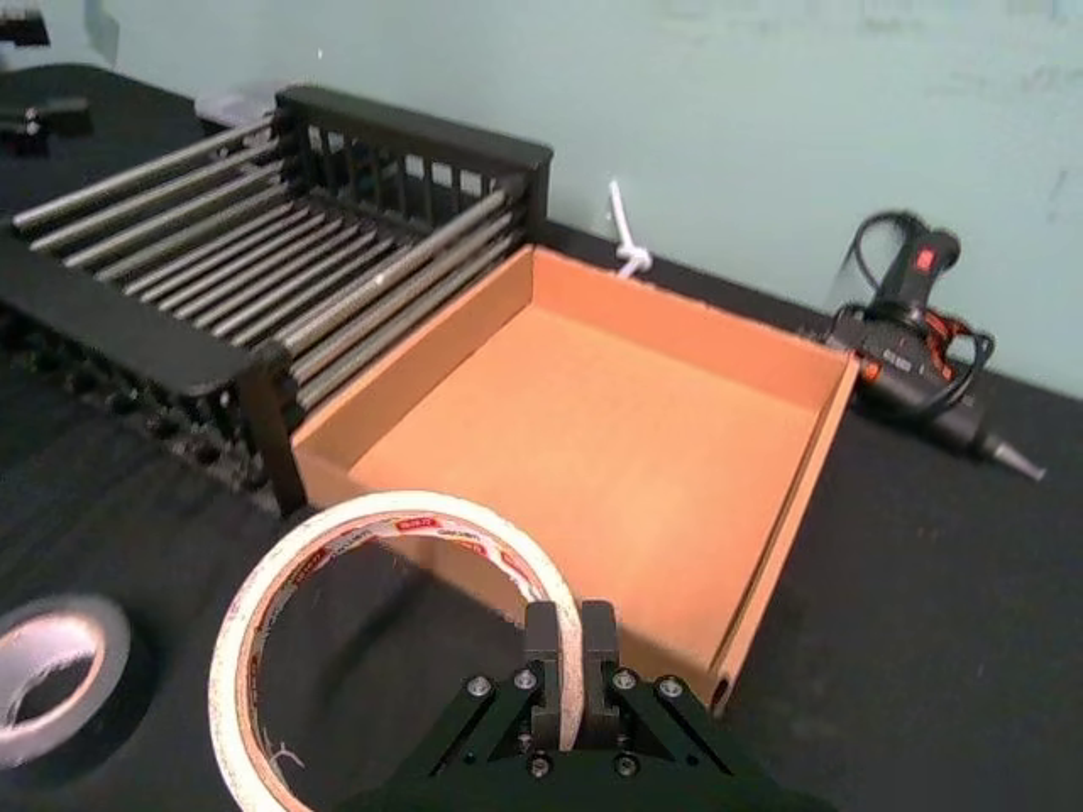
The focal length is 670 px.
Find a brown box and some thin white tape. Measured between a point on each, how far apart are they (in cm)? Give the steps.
Brown box: pixel (645, 427), depth ≈ 35.2 cm
Thin white tape: pixel (393, 515), depth ≈ 19.0 cm
Gap across the image ≈ 9.8 cm
Depth gap = 35.2 − 19.0 = 16.2 cm
Straight-line distance = √(gap across the image² + depth gap²) = √(9.8² + 16.2²) = 18.9 cm
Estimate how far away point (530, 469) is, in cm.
32.7
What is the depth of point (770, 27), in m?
0.369
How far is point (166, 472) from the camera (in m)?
0.318
